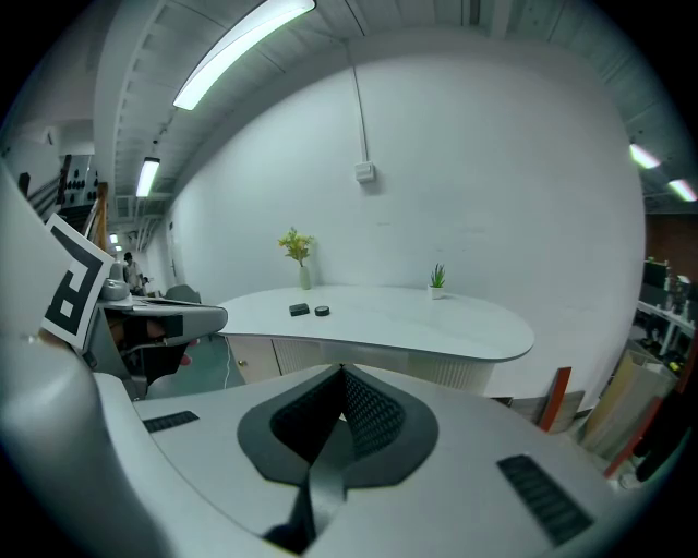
The estimated depth of pixel 343,160 from the camera is 28.6 inches.
Between pixel 458,265 and pixel 317,166, the distance is 34.3 inches.
The camera is separated from pixel 317,166 by 30.8 inches.
Given pixel 458,265 and pixel 349,327, the farther one from the lens is pixel 458,265.
In camera coordinates, pixel 483,271 has a depth of 23.5 inches.
Along the camera's viewing axis, pixel 462,169 is 21.1 inches out.
Pixel 398,217 has a depth from the camera of 27.4 inches.
The distance of pixel 349,327 from pixel 462,169 is about 31.1 inches.
